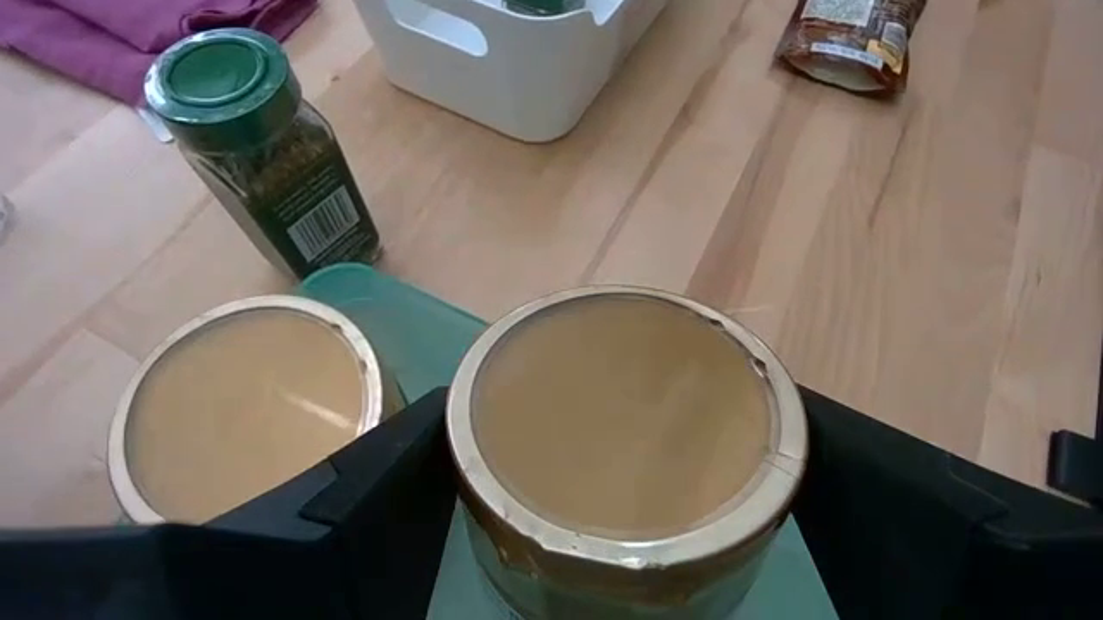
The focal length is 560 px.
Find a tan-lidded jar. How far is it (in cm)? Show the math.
Position in the image: (629, 427)
Edge pixels: (454, 452), (805, 452)
Apparent size = 805 − 454 = 351 px
Physical size ≈ 5.3 cm
Depth = focal length × physical size ÷ apparent size = 560 × 5.3 ÷ 351 = 8.5 cm
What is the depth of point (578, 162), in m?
0.30
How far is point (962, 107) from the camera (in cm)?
33.6
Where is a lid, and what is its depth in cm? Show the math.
Position in the image: (224, 93)
Edge pixels: (150, 107), (292, 72)
Apparent size = √((292 − 150)² + (107 − 72)²) = 146 px
Physical size ≈ 4.4 cm
Depth = focal length × physical size ÷ apparent size = 560 × 4.4 ÷ 146 = 16.9 cm
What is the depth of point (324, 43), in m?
0.34
